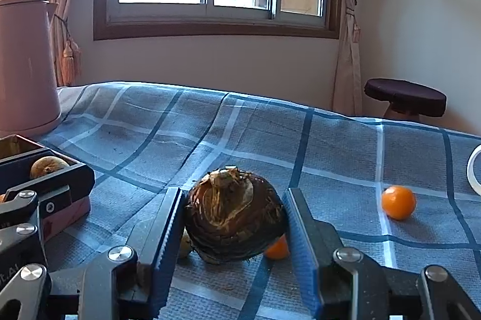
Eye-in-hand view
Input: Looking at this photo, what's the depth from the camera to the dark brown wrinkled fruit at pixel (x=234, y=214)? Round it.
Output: Approx. 4 inches.
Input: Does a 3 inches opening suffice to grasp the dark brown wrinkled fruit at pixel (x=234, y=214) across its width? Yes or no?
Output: Yes.
